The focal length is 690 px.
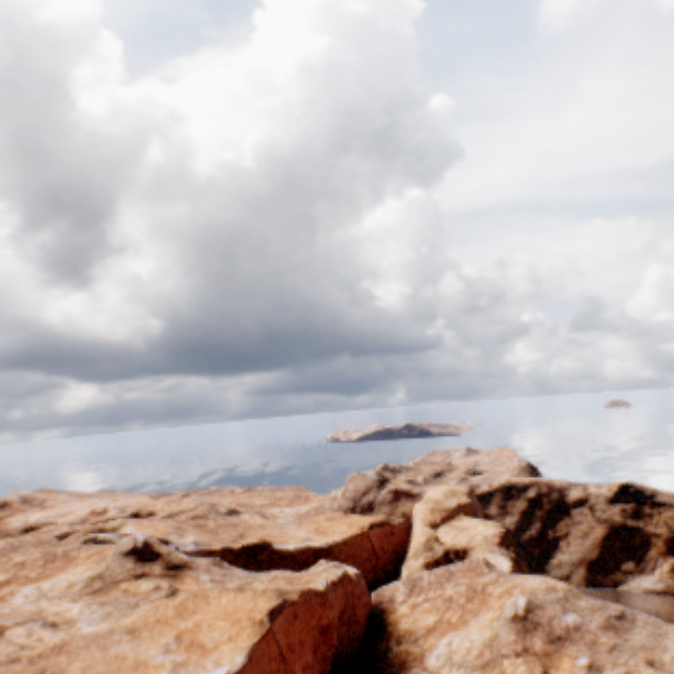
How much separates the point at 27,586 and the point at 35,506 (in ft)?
118

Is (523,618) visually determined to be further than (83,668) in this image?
Yes

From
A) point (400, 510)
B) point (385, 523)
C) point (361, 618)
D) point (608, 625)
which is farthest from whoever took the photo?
point (400, 510)

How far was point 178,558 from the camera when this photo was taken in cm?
4953

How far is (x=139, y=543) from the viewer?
162ft

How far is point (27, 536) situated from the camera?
66.5 metres

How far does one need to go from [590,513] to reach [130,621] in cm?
5068

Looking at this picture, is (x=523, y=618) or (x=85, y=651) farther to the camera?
(x=523, y=618)

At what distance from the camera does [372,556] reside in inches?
2475

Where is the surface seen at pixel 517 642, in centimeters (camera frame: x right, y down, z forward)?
(1056, 1788, 3946)

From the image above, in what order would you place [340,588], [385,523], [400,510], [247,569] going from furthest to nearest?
[400,510]
[385,523]
[247,569]
[340,588]

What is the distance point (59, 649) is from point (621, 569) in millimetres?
53577

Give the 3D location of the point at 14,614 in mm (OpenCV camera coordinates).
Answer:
(-18211, 15977, 40140)

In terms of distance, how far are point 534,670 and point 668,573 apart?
33948mm

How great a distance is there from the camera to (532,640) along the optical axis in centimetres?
3917

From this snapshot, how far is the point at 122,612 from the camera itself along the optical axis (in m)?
38.7

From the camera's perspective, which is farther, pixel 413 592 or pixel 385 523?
pixel 385 523

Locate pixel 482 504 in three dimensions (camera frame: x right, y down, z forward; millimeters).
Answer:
(16463, 18985, 76093)

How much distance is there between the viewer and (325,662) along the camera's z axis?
40074mm

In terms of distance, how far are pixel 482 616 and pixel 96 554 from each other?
2911 centimetres

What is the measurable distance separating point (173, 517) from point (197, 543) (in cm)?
1223

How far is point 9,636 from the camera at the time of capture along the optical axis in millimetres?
34402

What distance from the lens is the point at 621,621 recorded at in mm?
38969
